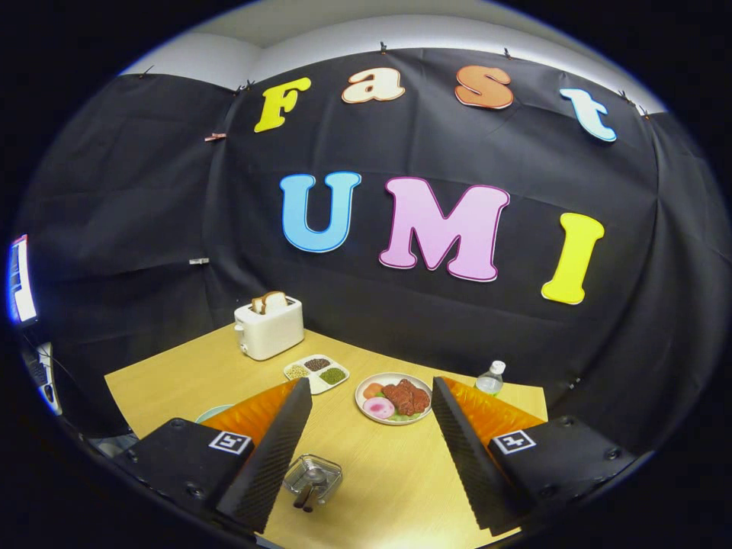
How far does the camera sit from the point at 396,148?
0.637 meters

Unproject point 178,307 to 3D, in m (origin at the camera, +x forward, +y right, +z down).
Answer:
(0.950, -0.908, 0.169)

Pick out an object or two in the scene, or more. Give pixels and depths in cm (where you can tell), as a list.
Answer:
- clear plastic bottle [490,379]
- glossy white toaster [268,327]: 68.6 cm
- tabletop [386,473]
- white divided dish [317,371]: 65.4 cm
- wire cutlery holder [313,476]

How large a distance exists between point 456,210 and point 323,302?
1.852 ft

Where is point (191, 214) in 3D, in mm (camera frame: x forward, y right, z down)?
(938, -828, -332)

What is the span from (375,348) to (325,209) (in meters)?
0.568

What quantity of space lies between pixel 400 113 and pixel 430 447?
0.995 metres

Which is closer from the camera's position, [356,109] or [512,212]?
[512,212]

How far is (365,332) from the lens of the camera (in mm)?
844

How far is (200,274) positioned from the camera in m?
1.037

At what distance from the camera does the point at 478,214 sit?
0.610 meters

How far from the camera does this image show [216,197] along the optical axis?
3.162 ft

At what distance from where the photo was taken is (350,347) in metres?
0.843

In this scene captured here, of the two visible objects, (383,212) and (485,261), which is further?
(383,212)

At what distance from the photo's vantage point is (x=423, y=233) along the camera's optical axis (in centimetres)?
68.2

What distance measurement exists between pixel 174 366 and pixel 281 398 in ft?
2.470

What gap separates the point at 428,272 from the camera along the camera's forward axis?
0.708 meters

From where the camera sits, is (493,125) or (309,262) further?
(309,262)
